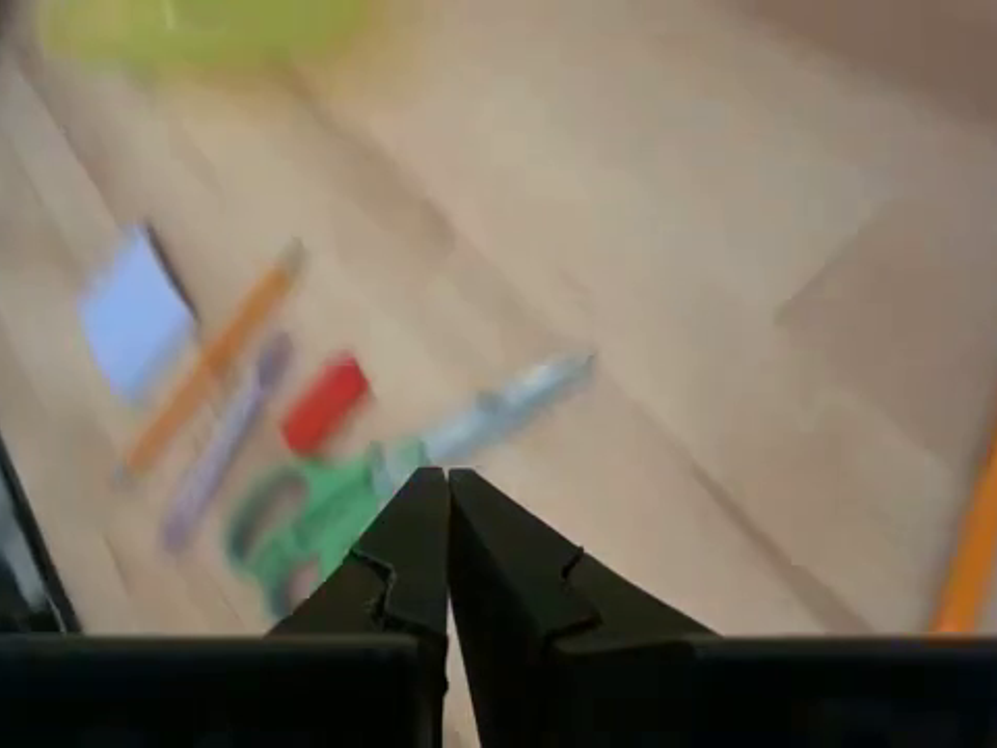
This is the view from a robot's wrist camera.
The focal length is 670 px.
[request] In the camera's view, shifting the gripper which way, left or right, would narrow the sideways gap to the green-handled scissors @ (331,497)?
[reply] Left.
[request] Viewed in portrait after an anticlockwise quarter-turn, does the green-handled scissors @ (331,497) lie toward the bottom or top?
[reply] Bottom.
[request] After a quarter turn clockwise of the image, which of the light blue square notepad @ (136,310) or the green-handled scissors @ (331,497) lies closer to the right edge?
[reply] The light blue square notepad.
[request] Going from the top of the image toward the bottom, which do you get to later: the green-handled scissors @ (331,497) or the light blue square notepad @ (136,310)?
[reply] The green-handled scissors.
